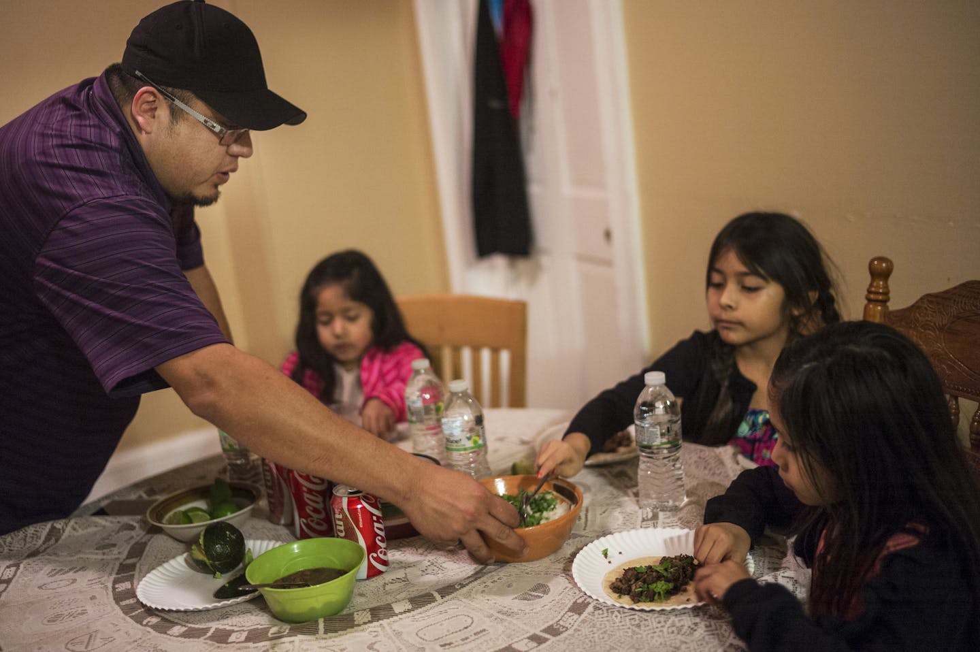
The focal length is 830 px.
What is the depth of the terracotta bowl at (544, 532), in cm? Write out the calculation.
Endpoints: (486, 487), (579, 488)
Real size: about 15.3 cm
Apparent size = sqrt((579 - 486)^2 + (488 - 487)^2) = 93 px
Distance = focal length * real size / apparent size = 830 * 15.3 / 93 = 136.5 cm
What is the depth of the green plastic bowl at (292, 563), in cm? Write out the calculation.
Endpoints: (244, 573), (358, 573)
Real size: about 17.8 cm
Apparent size = 358 - 244 = 114 px
Distance = focal length * real size / apparent size = 830 * 17.8 / 114 = 129.6 cm
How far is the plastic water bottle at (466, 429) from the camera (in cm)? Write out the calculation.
Endpoints: (462, 379), (475, 478)
Real size: about 20.2 cm
Apparent size = sqrt((475 - 462)^2 + (478 - 379)^2) = 100 px
Distance = focal length * real size / apparent size = 830 * 20.2 / 100 = 167.7 cm
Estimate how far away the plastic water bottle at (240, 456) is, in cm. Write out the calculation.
Endpoints: (219, 430), (258, 486)
Real size: about 15.2 cm
Apparent size = sqrt((258 - 219)^2 + (486 - 430)^2) = 68 px
Distance = focal length * real size / apparent size = 830 * 15.2 / 68 = 185.5 cm
